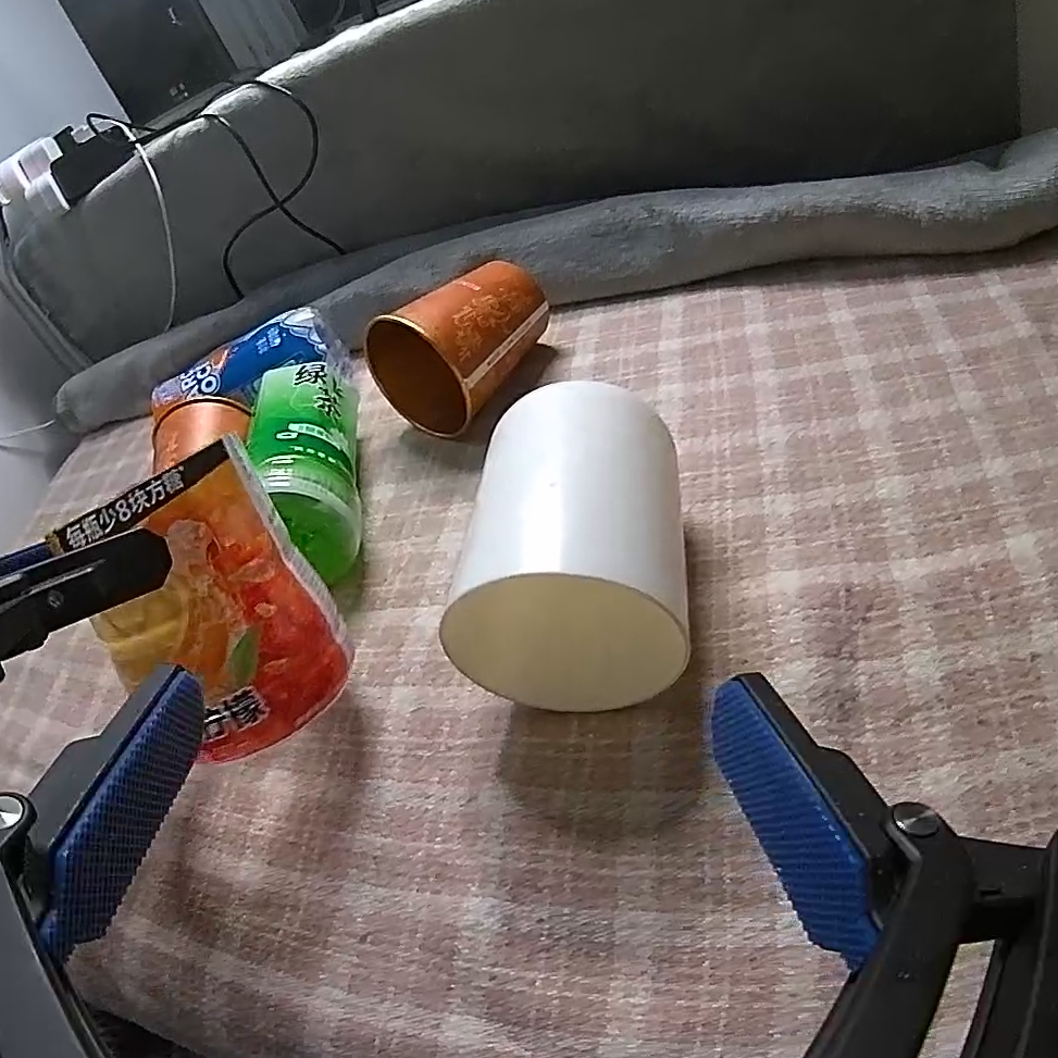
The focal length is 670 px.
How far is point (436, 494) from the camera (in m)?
0.326
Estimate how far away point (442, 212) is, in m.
0.426
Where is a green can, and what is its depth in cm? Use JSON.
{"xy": [306, 410], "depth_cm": 32.6}
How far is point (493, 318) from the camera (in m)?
0.329
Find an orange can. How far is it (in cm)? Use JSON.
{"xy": [190, 425], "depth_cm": 35.4}
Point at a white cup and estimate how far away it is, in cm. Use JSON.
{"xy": [565, 611], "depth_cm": 17.5}
